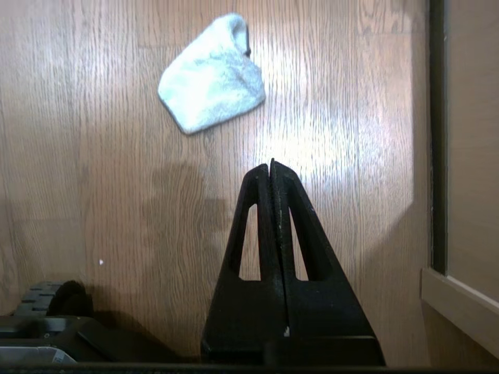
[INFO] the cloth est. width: 16.4 cm.
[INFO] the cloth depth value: 53.1 cm.
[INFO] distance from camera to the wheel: 50.0 cm.
